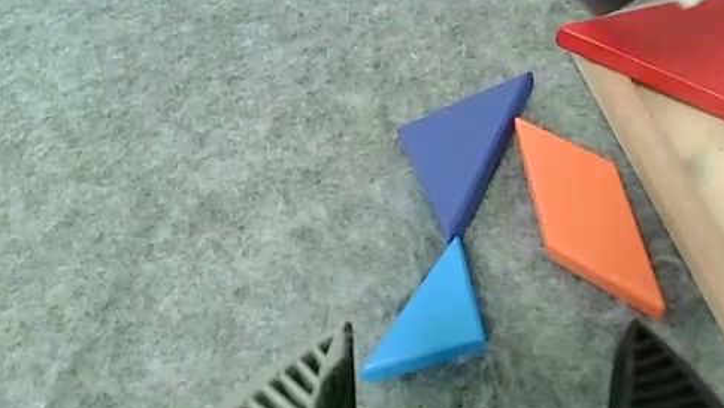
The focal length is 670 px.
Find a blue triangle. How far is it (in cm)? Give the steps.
Position in the image: (432, 323)
Edges: (406, 305), (474, 354)
Span in pixels = √((474 − 406)² + (354 − 305)²) = 84 px
Physical span ≈ 2.3 cm
Depth = focal length × physical span ÷ span in pixels = 670 × 2.3 ÷ 84 = 18.3 cm
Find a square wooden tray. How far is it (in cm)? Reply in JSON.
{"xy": [697, 271], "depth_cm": 18.4}
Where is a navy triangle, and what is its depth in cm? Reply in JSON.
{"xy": [466, 144], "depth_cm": 21.1}
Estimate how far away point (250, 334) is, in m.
0.198
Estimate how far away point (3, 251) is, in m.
0.230
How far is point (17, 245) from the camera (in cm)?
23.0
